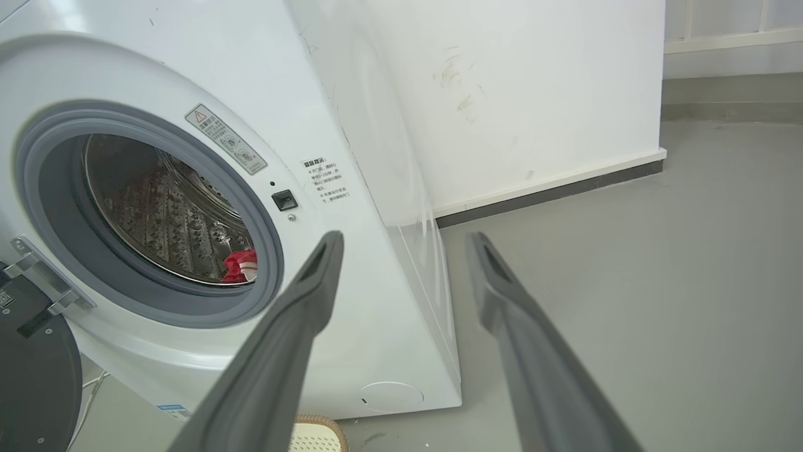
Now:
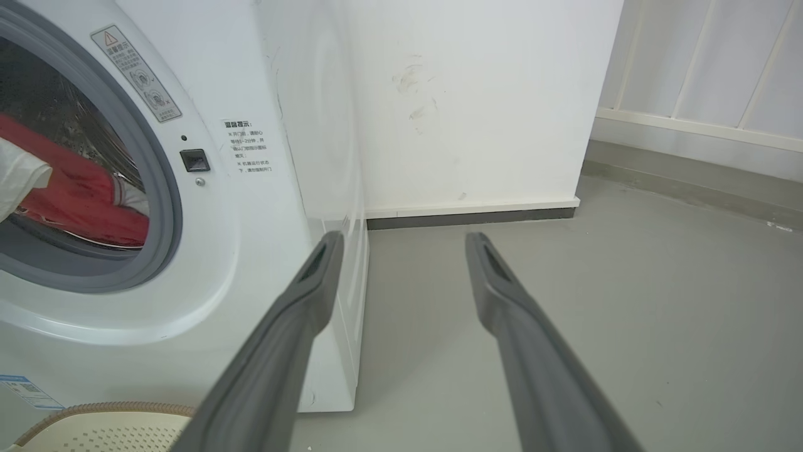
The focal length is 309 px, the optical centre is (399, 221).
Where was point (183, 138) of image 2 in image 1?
[271, 183]
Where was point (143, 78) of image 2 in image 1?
[231, 141]
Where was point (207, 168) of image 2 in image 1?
[295, 205]
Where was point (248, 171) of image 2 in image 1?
[330, 200]
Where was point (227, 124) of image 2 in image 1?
[306, 164]
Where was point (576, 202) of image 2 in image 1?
[662, 154]
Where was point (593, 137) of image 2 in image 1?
[667, 76]
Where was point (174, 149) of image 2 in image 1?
[266, 194]
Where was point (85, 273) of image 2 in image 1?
[214, 311]
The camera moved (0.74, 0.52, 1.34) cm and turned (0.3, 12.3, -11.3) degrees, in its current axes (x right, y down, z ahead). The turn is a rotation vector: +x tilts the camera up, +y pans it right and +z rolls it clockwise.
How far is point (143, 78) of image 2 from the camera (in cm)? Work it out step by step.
Match in image 1: (231, 141)
Lens distortion: too large to triangulate
Depth ≈ 25.7 cm
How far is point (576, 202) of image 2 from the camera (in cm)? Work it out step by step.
Match in image 1: (662, 154)
Lens distortion: too large to triangulate
Depth ≈ 96.6 cm
